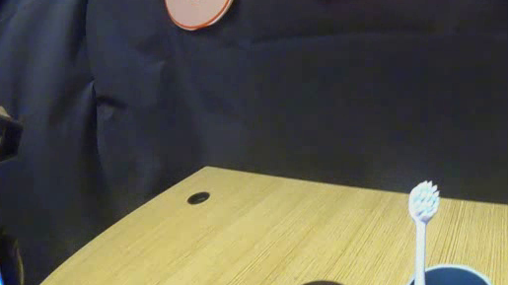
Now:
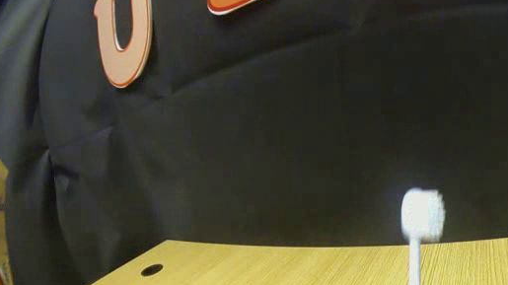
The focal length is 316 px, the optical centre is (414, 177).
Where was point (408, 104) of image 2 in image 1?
[472, 98]
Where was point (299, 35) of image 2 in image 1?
[393, 26]
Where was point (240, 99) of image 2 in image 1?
[324, 64]
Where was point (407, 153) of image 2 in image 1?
[452, 130]
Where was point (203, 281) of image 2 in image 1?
[257, 212]
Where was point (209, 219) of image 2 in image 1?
[264, 156]
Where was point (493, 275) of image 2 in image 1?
[503, 234]
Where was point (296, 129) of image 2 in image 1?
[372, 98]
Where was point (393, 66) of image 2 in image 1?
[467, 68]
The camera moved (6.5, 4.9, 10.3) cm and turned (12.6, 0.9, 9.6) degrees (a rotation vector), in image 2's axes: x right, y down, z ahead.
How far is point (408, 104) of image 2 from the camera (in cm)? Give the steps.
Match in image 1: (472, 98)
Lens distortion: too large to triangulate
Estimated depth ≈ 33.3 cm
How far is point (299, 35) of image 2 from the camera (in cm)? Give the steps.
Match in image 1: (393, 26)
Lens distortion: too large to triangulate
Estimated depth ≈ 30.4 cm
